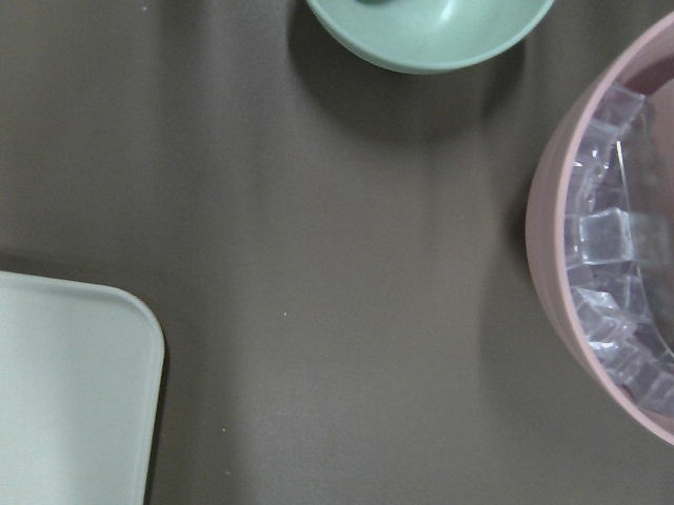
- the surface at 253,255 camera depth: 27.7 centimetres
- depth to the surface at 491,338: 29.0 centimetres
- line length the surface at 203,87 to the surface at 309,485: 23.6 centimetres
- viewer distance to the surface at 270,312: 27.9 centimetres
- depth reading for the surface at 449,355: 28.8 centimetres
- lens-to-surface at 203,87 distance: 27.1 centimetres
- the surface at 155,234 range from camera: 27.2 centimetres
